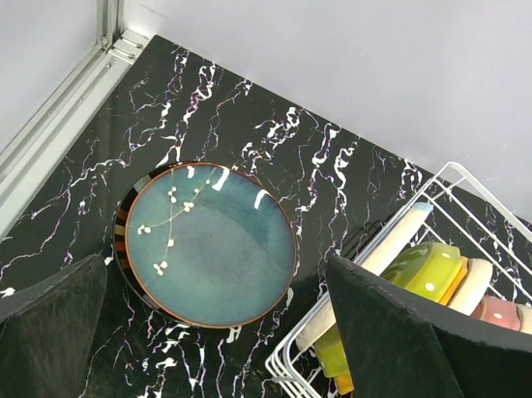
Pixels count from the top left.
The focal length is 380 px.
<question>Is the teal plate at (210, 243) left or right of the gripper, and by how much?</question>
<answer>left 0.7 inches</answer>
<question>The teal plate at (210, 243): how far in front of the fingers, along the direction the hand points?</question>
<answer>8.0 inches</answer>
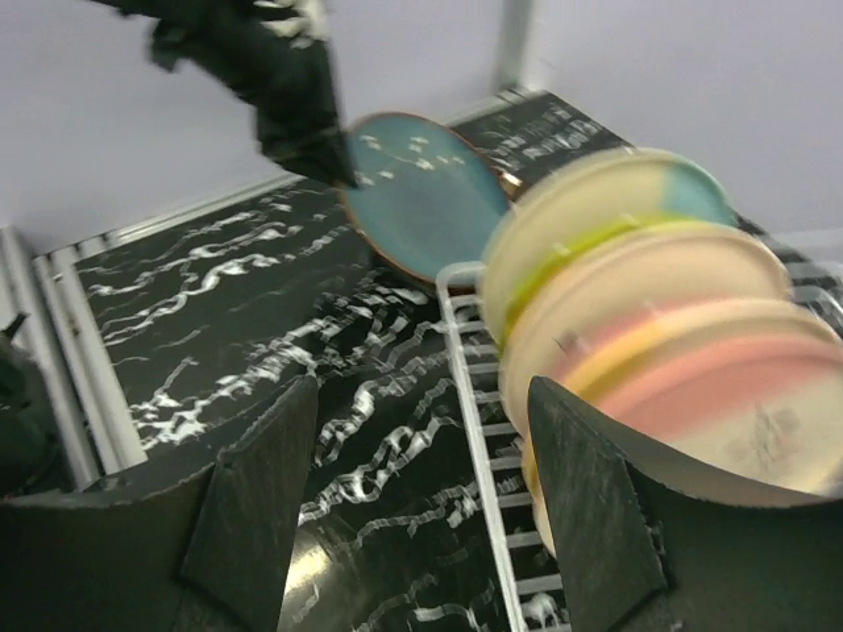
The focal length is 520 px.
<question>Is the rack at (534, 599) left or right of the gripper, and by how much?</question>
<answer>right 3.1 inches</answer>
<question>The teal plate at (428, 204): how far in front of the fingers, along the direction the hand points?</question>
<answer>14.4 inches</answer>
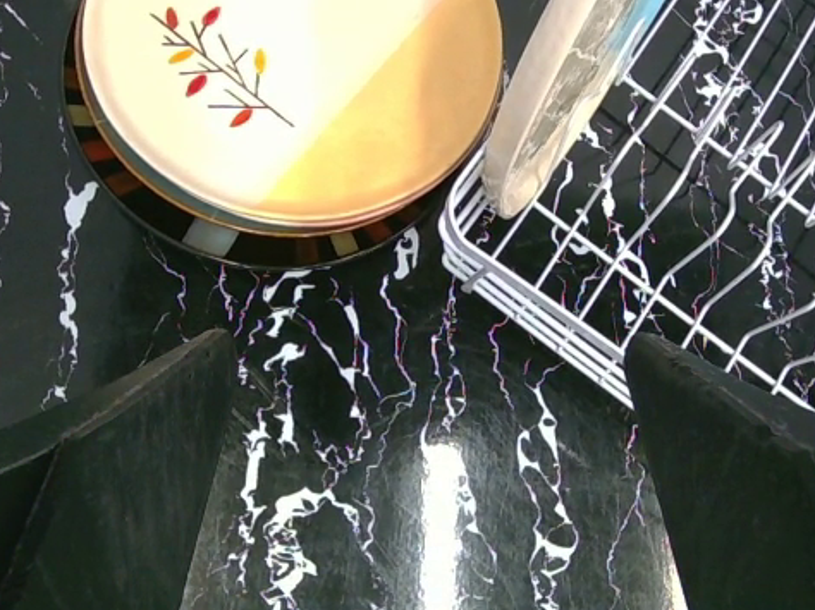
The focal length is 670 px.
<question>Is the rack at (788, 258) left or right of the gripper, and by how much?</question>
<answer>right 8.9 inches</answer>
<question>The rack at (788, 258): how far in front of the fingers, along the direction the hand points?</question>
<answer>8.2 inches</answer>
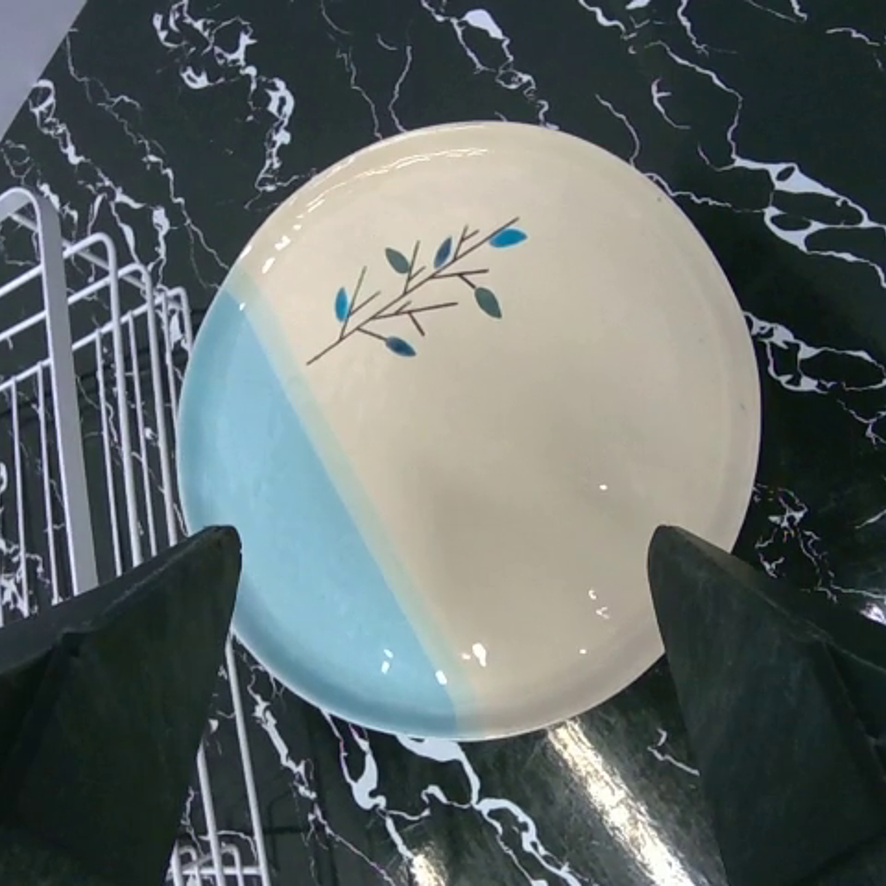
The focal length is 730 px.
<question>Is the rack at (39, 423) left or right of the gripper, and by how much?</question>
<answer>left 10.8 inches</answer>
<question>The rack at (39, 423): how far in front of the fingers, along the direction the hand points?</question>
<answer>9.6 inches</answer>
